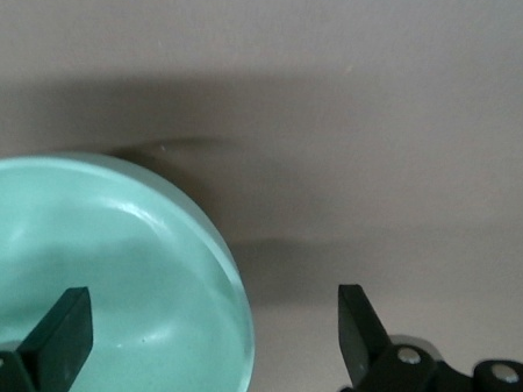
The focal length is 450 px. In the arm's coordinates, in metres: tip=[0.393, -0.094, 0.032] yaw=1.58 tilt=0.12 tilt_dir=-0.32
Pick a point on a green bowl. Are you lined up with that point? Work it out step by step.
Green bowl: pixel (45, 272)
Where the gripper would land: (217, 279)
Error right in the image ≈ -0.074 m
Error up in the image ≈ -0.004 m
Image right, in the arm's axes = (cos(yaw), sin(yaw)) = (cos(1.58), sin(1.58)) = (-0.009, 1.000)
Image up, in the arm's axes = (-sin(yaw), cos(yaw)) = (-1.000, -0.009)
Move = error right · image right + error up · image up = -0.074 · (-0.009, 1.000) + (-0.004) · (-1.000, -0.009) = (0.005, -0.074) m
Target = tip + move = (0.393, -0.094) + (0.005, -0.074) = (0.398, -0.168) m
Distance to move = √(0.005² + (-0.074)²) = 0.074 m
Lined up (within 0.02 m)? 0.074 ≥ 0.02, so no
